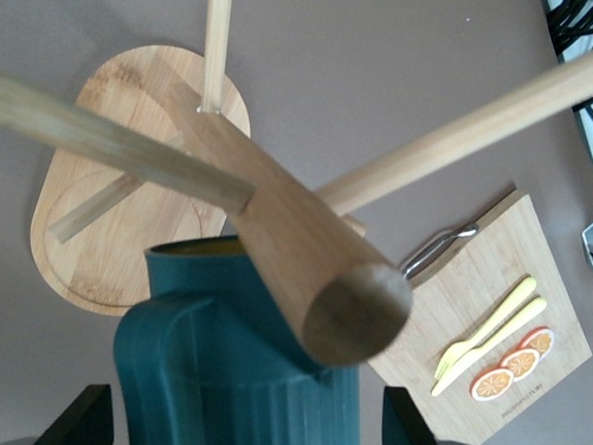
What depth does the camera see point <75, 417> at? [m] 0.124 m.
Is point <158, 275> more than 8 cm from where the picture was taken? Yes.
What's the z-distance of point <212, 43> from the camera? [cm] 20.4 cm.
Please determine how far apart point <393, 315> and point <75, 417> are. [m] 0.095 m.
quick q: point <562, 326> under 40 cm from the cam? No.
